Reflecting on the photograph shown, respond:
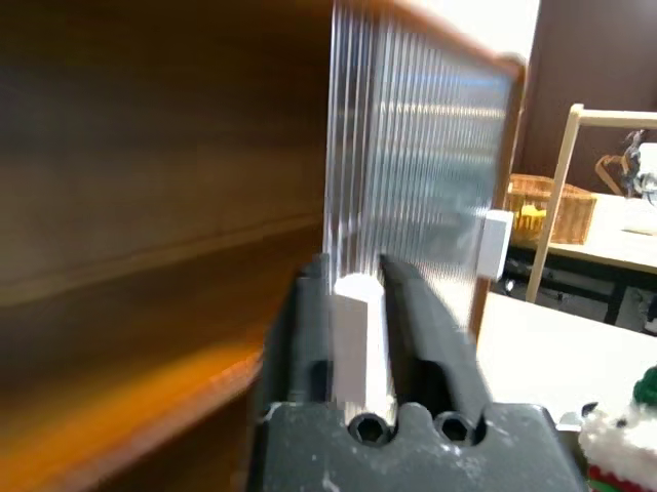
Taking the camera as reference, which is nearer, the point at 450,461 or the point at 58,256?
the point at 450,461

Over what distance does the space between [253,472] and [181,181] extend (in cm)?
34.8

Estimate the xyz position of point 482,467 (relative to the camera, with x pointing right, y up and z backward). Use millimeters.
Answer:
(22, -31, -57)

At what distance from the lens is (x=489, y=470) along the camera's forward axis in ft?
0.18

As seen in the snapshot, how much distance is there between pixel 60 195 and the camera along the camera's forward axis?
29.3 centimetres

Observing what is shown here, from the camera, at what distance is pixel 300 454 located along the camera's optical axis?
0.06m

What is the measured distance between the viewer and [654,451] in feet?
0.78

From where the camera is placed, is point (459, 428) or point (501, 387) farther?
point (501, 387)

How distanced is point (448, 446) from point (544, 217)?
3.579 ft

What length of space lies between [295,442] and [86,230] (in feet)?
1.04

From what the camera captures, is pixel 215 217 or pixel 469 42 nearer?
pixel 469 42

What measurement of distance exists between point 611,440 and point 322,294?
26.0cm

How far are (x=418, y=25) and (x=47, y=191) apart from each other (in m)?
0.27

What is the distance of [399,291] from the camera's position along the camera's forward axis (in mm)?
97

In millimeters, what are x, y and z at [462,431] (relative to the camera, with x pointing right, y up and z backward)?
(22, -30, -65)

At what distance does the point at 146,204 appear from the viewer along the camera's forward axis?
34.4 centimetres

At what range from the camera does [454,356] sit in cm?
7.9

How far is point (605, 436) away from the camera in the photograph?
0.25 m

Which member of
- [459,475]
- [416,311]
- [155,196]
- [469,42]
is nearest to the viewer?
[459,475]

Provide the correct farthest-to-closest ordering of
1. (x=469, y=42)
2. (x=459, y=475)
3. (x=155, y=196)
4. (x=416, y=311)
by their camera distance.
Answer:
(x=155, y=196) > (x=469, y=42) > (x=416, y=311) > (x=459, y=475)

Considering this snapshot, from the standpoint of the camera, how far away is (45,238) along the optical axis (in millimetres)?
290

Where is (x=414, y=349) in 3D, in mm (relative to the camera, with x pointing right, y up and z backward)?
(17, -20, -78)

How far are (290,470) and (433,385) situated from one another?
3.5 centimetres
